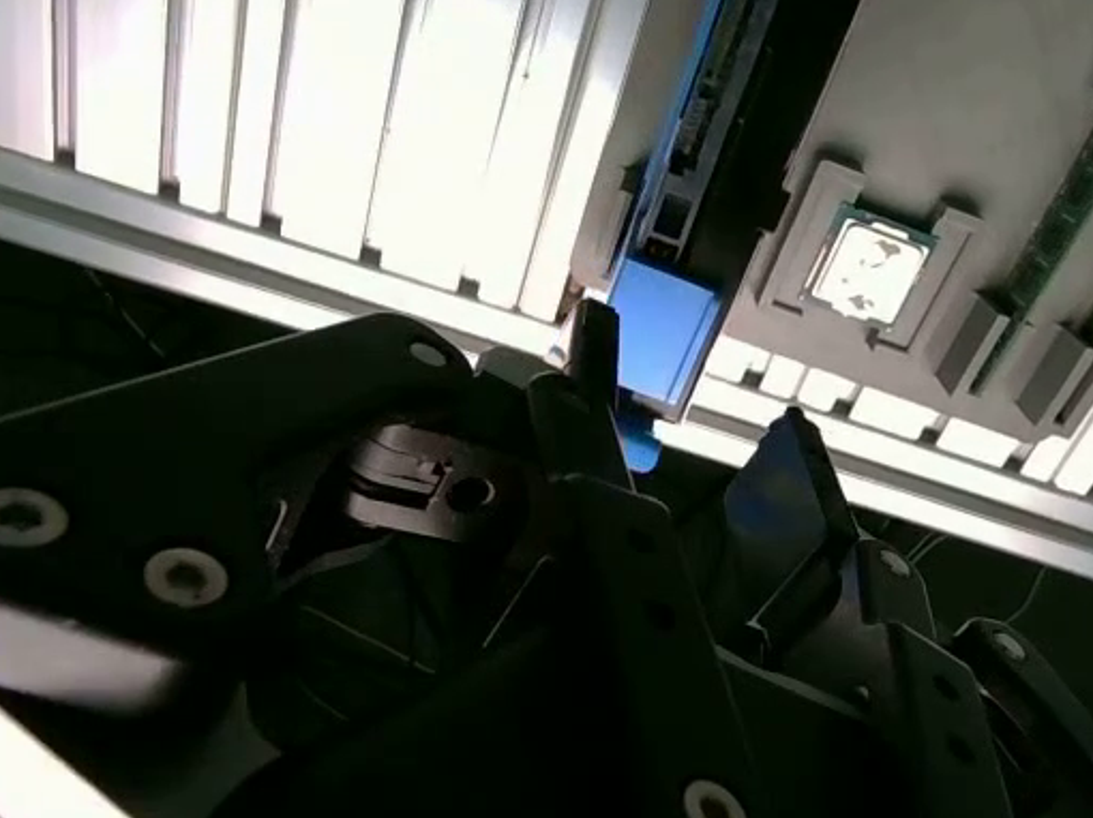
Can I get the width of the square silver processor chip seen at (x=869, y=268)?
3.4 cm
